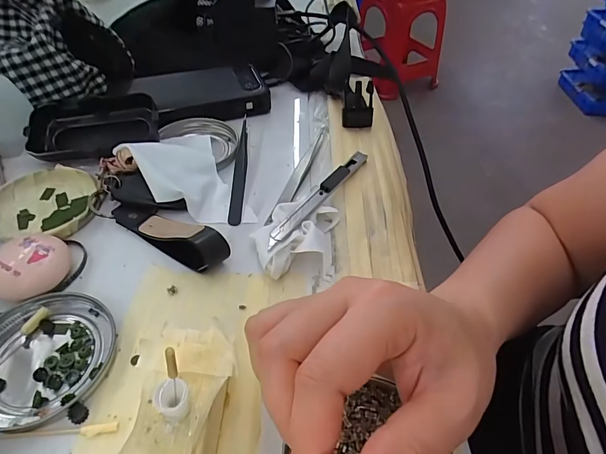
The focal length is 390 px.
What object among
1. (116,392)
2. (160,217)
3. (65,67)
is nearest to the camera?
(116,392)

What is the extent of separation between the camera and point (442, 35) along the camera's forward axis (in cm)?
201.7

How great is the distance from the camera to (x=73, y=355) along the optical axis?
22.6 centimetres

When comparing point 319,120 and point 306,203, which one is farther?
point 319,120

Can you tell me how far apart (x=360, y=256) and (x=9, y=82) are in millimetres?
328

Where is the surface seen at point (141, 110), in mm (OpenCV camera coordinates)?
(-146, -106, 358)

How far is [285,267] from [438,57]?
6.984ft

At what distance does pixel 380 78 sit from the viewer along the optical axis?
48.4 cm

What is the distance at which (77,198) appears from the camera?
12.50 inches

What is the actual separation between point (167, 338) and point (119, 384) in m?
0.04

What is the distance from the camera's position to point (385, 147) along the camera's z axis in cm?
37.7

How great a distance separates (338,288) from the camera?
17.1 centimetres

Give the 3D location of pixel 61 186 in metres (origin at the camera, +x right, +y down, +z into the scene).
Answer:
(-0.200, -0.034, 0.327)

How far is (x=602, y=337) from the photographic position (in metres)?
0.20

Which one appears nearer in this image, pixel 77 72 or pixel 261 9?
pixel 77 72

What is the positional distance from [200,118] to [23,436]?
0.29 m

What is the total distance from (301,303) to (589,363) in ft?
0.50

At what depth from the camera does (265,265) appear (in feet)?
0.87

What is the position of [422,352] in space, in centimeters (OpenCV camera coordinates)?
(4.7, 4.9, 15.4)

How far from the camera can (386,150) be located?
14.69 inches

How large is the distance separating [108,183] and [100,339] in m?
0.13

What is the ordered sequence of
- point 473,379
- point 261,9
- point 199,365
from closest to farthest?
1. point 473,379
2. point 199,365
3. point 261,9

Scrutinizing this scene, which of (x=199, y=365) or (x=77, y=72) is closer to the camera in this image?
(x=199, y=365)
